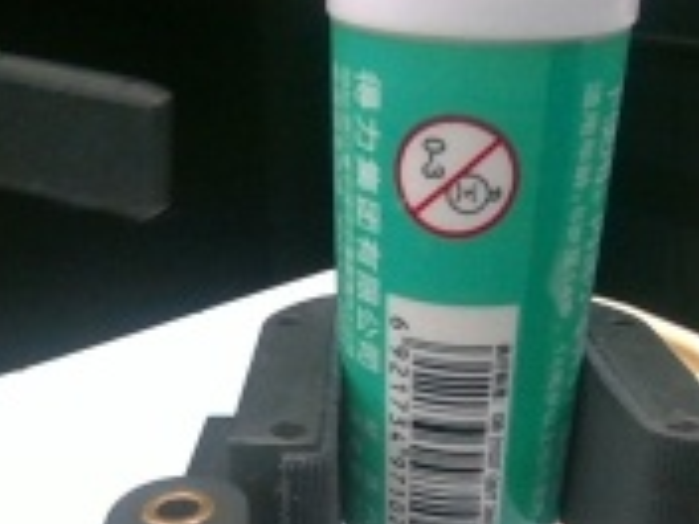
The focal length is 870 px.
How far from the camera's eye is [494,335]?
7.6 centimetres

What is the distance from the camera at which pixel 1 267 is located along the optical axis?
1226 millimetres

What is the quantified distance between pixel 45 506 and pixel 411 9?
39.3 cm

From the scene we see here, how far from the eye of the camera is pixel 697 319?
5.310 ft

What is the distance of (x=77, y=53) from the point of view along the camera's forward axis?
121.1 centimetres

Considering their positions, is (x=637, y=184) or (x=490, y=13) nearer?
(x=490, y=13)

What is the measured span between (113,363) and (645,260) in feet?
4.160

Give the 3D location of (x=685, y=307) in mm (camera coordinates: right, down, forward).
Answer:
(631, 87, 1616)

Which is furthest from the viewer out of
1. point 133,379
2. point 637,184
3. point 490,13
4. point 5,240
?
point 637,184

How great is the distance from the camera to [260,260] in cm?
148.9

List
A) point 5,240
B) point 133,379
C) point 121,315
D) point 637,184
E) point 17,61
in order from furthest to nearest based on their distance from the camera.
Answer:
point 637,184 → point 121,315 → point 5,240 → point 133,379 → point 17,61

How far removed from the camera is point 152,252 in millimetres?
1363

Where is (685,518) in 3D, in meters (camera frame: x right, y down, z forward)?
(0.029, 0.022, 0.072)

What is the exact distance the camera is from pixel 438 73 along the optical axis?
0.215 feet

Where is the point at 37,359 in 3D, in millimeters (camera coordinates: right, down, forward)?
(-469, 147, 1293)

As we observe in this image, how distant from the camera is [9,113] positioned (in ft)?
0.572

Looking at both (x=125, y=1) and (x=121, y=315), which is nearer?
(x=125, y=1)

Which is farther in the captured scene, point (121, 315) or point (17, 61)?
point (121, 315)

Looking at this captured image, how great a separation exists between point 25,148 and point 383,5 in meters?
0.131

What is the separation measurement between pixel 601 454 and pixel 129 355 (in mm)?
498

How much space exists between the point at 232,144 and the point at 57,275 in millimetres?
341

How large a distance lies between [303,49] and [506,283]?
1399mm

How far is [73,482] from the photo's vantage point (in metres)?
0.421
